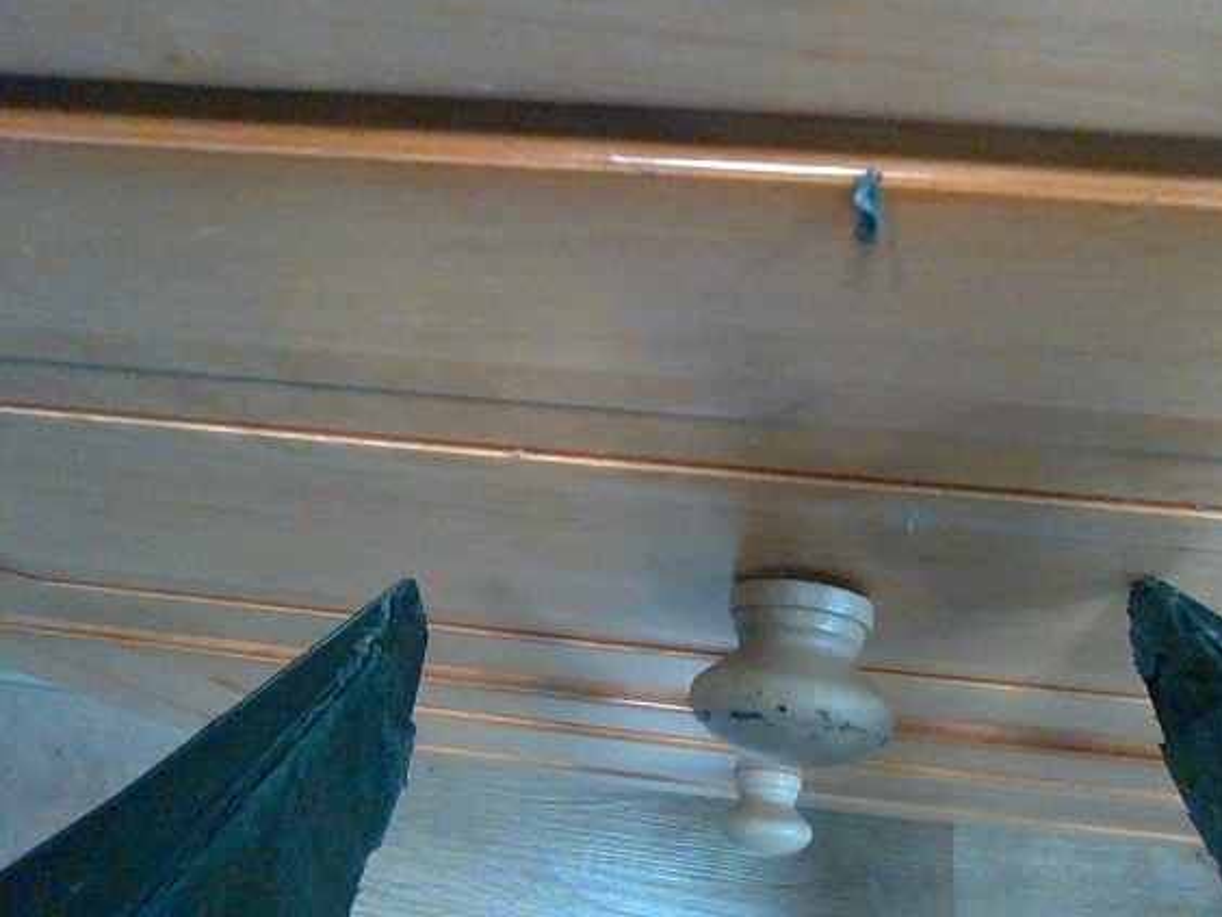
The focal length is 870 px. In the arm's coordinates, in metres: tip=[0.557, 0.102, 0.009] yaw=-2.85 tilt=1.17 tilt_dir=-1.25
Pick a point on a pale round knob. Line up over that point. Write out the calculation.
Pale round knob: pixel (789, 683)
Spot straight below the gripper: (762, 601)
Gap right in the image ≈ 0.002 m
Gap up in the image ≈ -0.010 m
Image right, in the arm's axes = (cos(yaw), sin(yaw)) = (cos(-2.85), sin(-2.85)) = (-0.958, -0.287)
Image up, in the arm's axes = (-sin(yaw), cos(yaw)) = (0.287, -0.958)
Move = gap right · image right + gap up · image up = 0.002 · (-0.958, -0.287) + (-0.010) · (0.287, -0.958) = (-0.005, 0.009) m
Goal = tip + move = (0.557, 0.102) + (-0.005, 0.009) = (0.552, 0.111) m
Distance to move = √((-0.005)² + 0.009²) = 0.010 m
Lined up before the move (within 0.02 m)? 0.010 < 0.02, so yes
